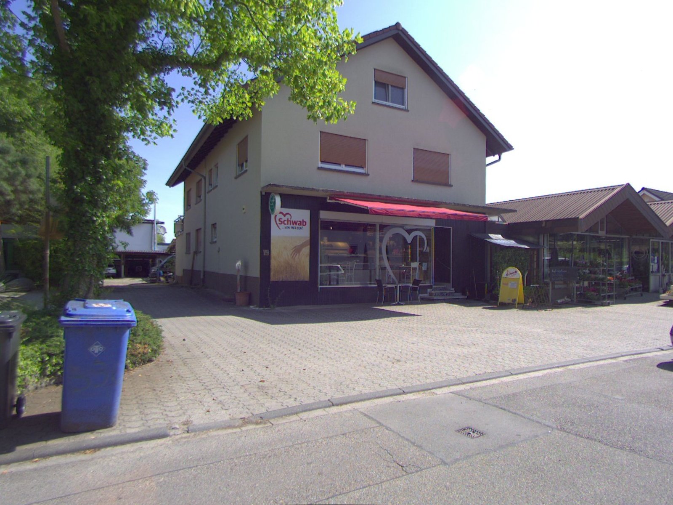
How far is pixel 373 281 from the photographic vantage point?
1509 centimetres

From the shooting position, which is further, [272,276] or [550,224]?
[550,224]

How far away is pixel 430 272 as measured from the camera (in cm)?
1760

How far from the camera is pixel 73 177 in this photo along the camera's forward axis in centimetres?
641

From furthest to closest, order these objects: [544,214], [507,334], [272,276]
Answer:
1. [544,214]
2. [272,276]
3. [507,334]

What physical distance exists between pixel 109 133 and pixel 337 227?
1425 cm

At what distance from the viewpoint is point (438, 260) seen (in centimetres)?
1732

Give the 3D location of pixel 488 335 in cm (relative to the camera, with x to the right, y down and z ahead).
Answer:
(324, 170, 885)

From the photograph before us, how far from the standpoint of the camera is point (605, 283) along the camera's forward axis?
62.8ft

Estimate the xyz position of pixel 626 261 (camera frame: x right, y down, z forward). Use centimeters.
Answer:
(1673, 54, 2407)

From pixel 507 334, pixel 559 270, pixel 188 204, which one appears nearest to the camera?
pixel 507 334

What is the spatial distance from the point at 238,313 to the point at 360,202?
4699mm

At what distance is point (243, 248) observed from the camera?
47.4 ft

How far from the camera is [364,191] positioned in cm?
1389

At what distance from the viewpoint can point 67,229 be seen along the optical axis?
6459 millimetres

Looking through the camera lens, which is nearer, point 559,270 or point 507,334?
point 507,334

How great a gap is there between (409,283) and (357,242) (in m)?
6.04

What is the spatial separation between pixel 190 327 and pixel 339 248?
38.6 ft

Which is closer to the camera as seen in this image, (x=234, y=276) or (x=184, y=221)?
(x=234, y=276)

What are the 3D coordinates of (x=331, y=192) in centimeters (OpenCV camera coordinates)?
(-16, -190, 1375)

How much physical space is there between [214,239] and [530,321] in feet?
43.5

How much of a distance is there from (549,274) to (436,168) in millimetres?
5727

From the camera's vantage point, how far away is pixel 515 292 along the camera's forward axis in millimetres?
14781
